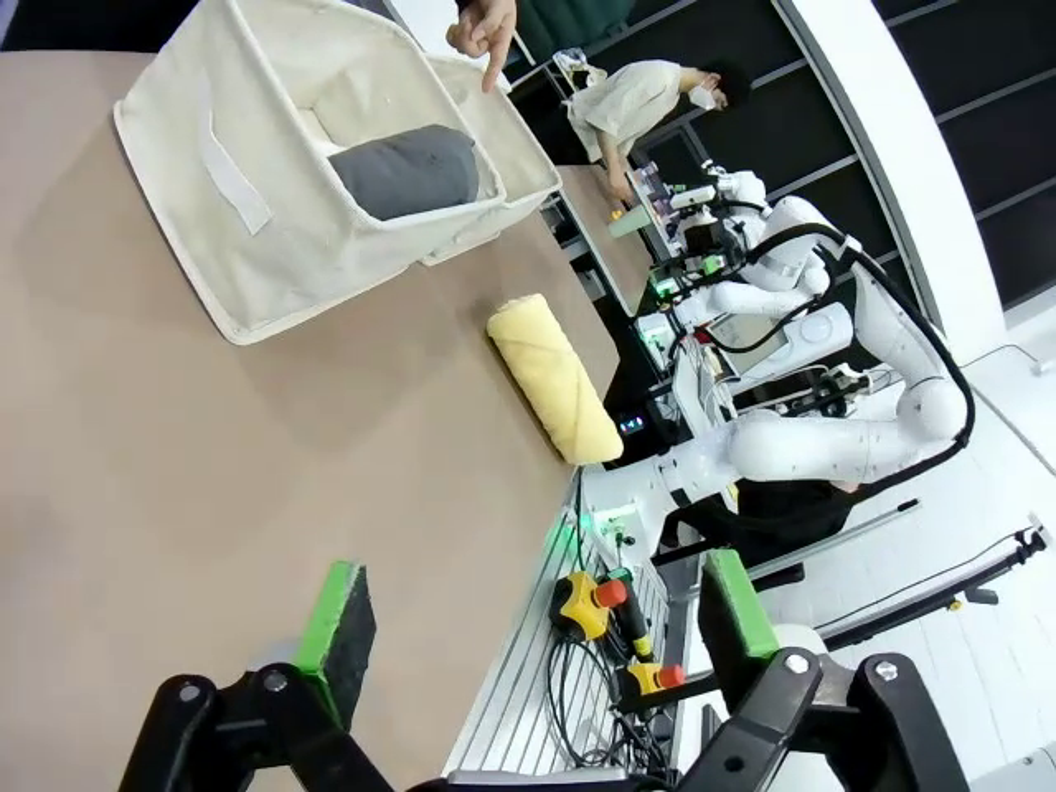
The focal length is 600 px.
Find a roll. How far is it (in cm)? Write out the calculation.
Position in the image: (553, 377)
Edge pixels: (508, 303), (600, 463)
Size in pixels = √((600 − 508)² + (463 − 303)²) = 185 px
Real size ≈ 22.1 cm
Depth = focal length × real size ÷ size in pixels = 600 × 22.1 ÷ 185 = 71.7 cm
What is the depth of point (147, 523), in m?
0.268
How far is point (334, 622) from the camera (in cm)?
11.2
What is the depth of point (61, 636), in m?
0.200
